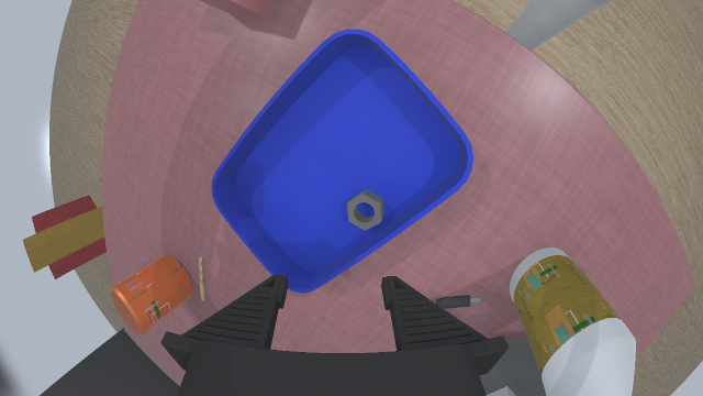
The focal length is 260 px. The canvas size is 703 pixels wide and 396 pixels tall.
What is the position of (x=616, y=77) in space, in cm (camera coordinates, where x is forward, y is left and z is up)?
(50.1, -96.2, 43.6)

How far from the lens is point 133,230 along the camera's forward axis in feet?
1.084

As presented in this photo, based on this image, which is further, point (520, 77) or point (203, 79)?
point (203, 79)

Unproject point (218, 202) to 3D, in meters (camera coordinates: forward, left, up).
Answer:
(0.210, 0.120, -0.004)

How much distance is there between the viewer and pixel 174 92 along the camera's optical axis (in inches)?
9.17

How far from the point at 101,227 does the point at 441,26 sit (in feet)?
5.564

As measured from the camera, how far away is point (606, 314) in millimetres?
89

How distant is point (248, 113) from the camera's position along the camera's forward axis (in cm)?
21.6

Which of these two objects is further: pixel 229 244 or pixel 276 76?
pixel 229 244

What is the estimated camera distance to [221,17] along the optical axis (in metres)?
0.195

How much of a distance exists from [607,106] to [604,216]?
0.854 m

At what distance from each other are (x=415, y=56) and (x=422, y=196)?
0.352ft

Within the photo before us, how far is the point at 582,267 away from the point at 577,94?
16.0 cm

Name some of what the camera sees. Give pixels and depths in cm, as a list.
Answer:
- bottle [571,328]: 9.9 cm
- tray [336,157]: 20.3 cm
- plug [457,301]: 20.3 cm
- nut [359,217]: 20.5 cm
- can [152,293]: 24.0 cm

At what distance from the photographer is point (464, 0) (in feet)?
1.985

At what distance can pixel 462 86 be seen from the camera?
16.6 cm

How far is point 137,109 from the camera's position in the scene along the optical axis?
0.844ft

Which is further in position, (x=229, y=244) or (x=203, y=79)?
(x=229, y=244)
